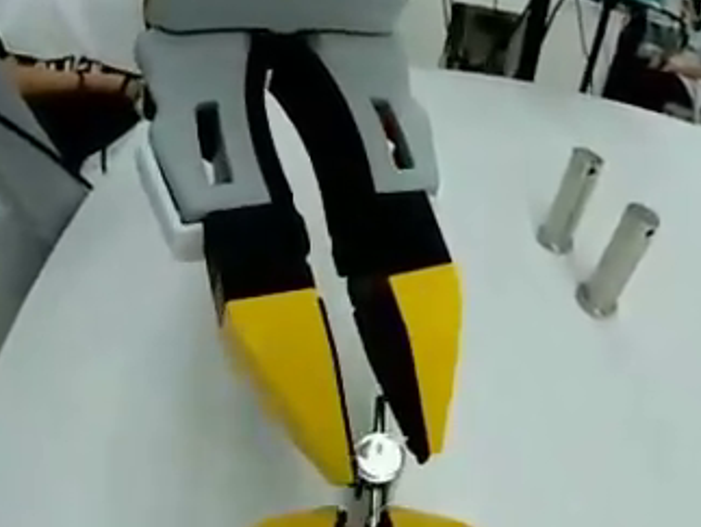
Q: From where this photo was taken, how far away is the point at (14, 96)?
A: 0.234 meters
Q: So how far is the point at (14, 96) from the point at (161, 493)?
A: 0.270 meters
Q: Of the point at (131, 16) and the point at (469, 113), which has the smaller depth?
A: the point at (131, 16)
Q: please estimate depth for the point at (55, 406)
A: 0.168 meters
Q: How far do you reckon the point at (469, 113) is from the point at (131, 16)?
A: 0.323 meters
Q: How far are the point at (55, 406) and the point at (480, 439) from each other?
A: 0.186 meters
